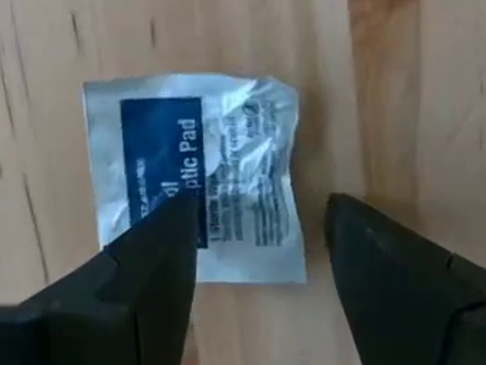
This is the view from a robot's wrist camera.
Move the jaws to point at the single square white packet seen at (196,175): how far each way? 17 mm to the left / 12 mm up
